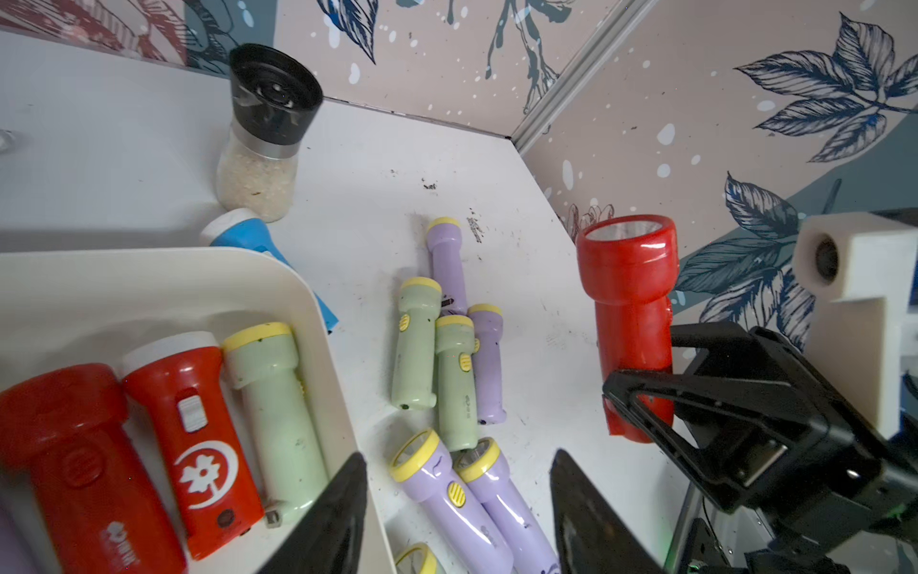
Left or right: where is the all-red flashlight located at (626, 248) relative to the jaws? right
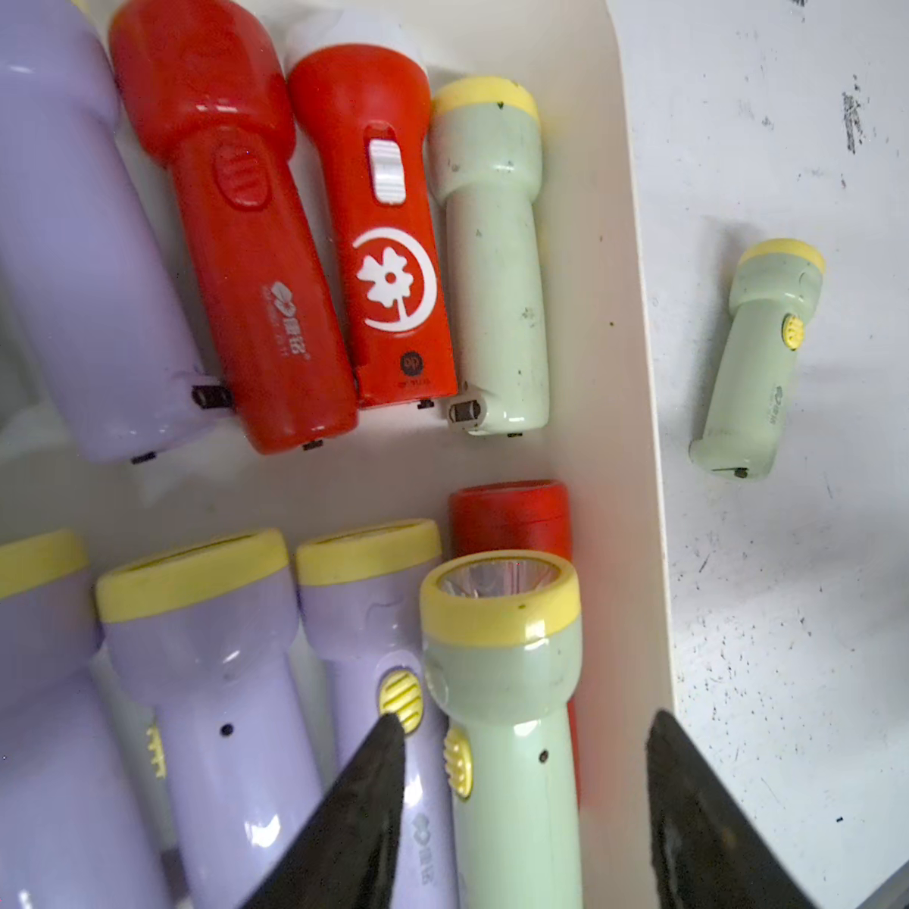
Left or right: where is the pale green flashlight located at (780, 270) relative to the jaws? right
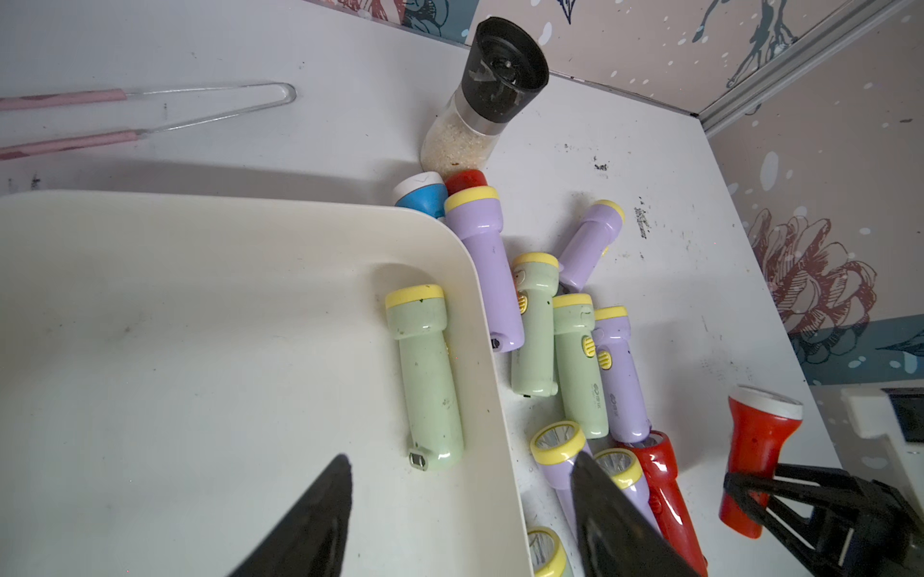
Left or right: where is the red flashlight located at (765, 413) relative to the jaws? right
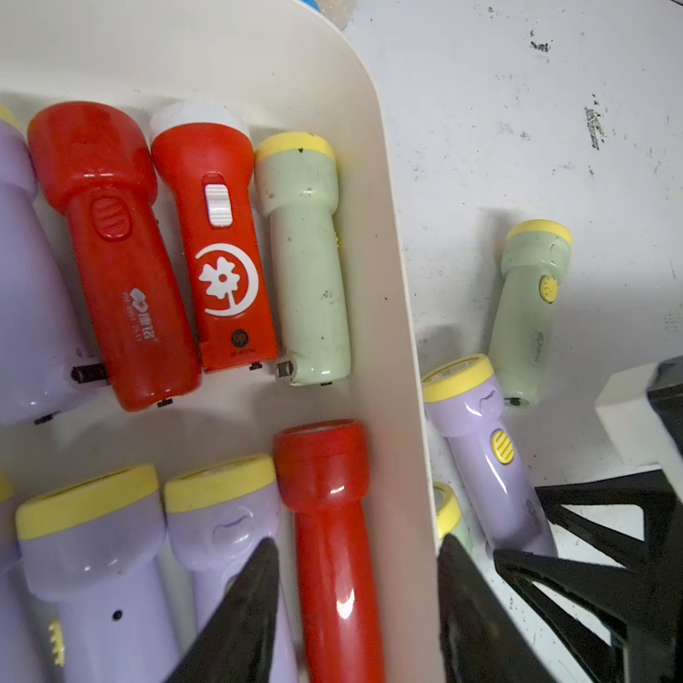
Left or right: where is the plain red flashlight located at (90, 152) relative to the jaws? left
